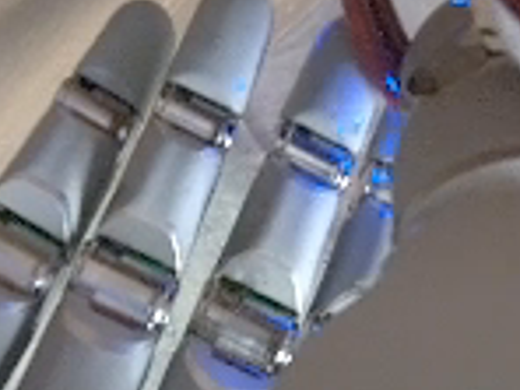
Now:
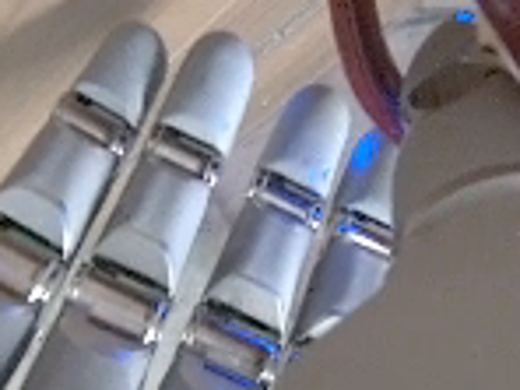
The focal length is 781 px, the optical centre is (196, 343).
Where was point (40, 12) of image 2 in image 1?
out of view
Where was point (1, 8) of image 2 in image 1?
out of view
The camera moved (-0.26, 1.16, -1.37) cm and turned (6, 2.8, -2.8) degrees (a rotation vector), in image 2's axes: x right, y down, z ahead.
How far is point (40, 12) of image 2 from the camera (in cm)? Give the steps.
In image 1: out of view, so can't triangulate
Estimated depth ≈ 14.9 cm
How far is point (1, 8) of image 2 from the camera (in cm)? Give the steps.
In image 1: out of view, so can't triangulate
Estimated depth ≈ 13.7 cm
